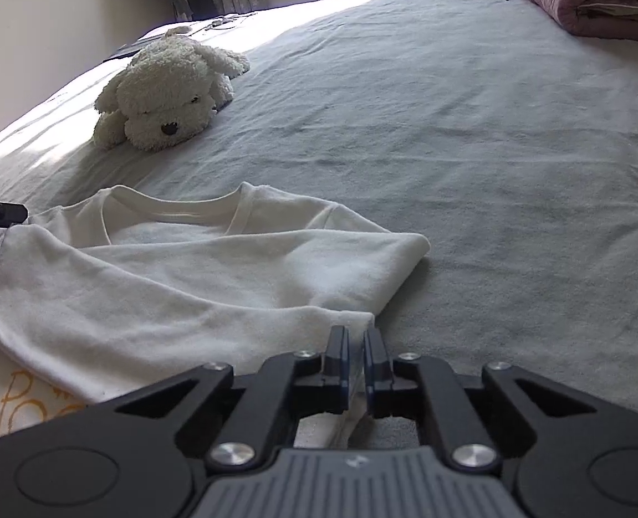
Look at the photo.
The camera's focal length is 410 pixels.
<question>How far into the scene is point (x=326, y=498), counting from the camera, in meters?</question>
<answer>0.050 meters.</answer>
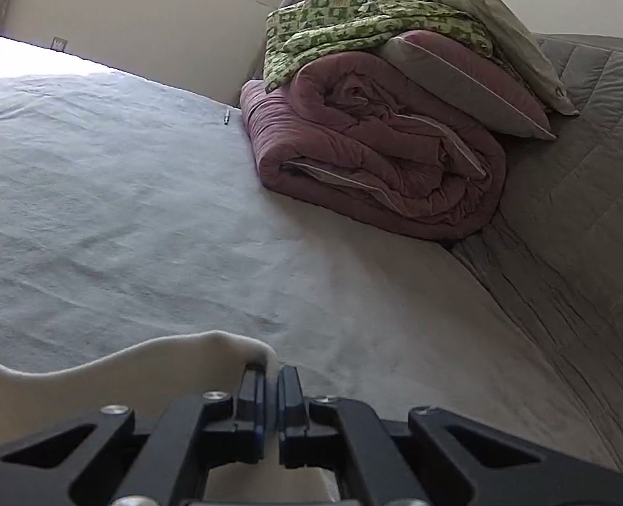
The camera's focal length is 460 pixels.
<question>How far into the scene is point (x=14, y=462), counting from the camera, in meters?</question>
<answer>0.061 meters.</answer>
